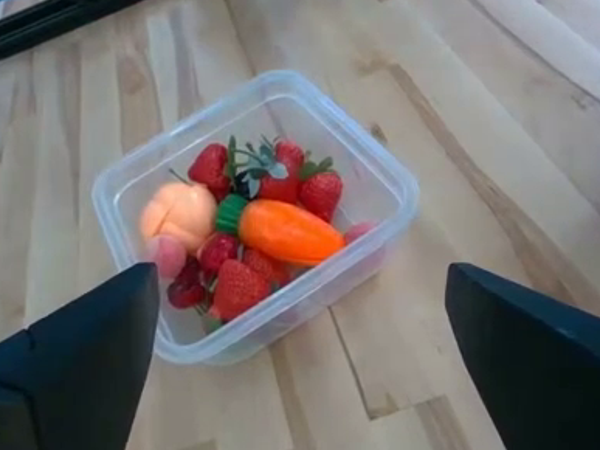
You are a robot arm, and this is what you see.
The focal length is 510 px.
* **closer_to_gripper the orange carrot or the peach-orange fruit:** The orange carrot
